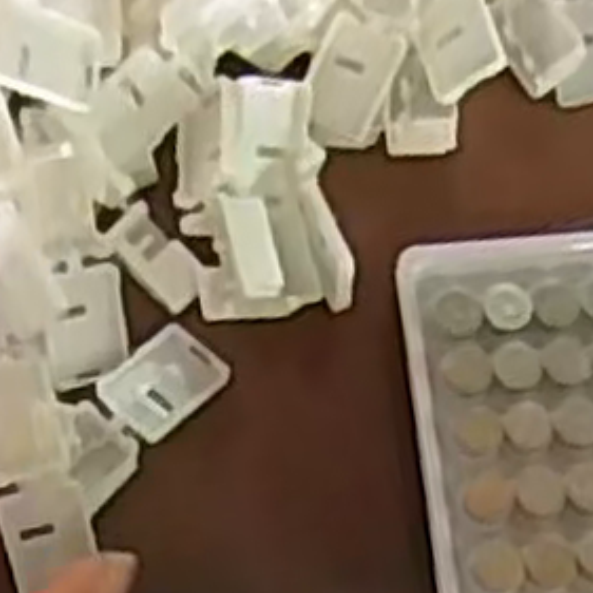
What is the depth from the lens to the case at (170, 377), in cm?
36.7
